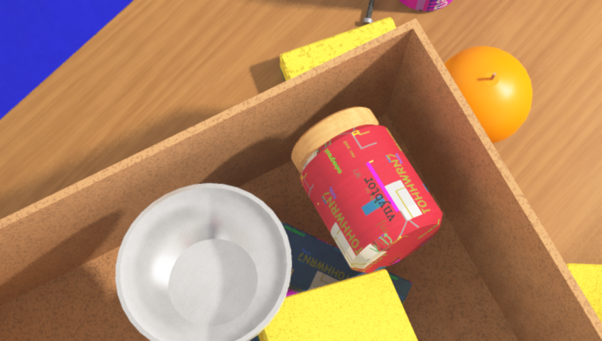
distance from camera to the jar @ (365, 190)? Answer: 0.535 m
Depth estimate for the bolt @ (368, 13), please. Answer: 0.731 m
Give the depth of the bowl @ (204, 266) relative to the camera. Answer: 0.567 m
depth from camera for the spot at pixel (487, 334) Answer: 0.662 m
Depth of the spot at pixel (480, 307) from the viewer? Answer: 0.667 m
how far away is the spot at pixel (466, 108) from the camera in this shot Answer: 0.535 m
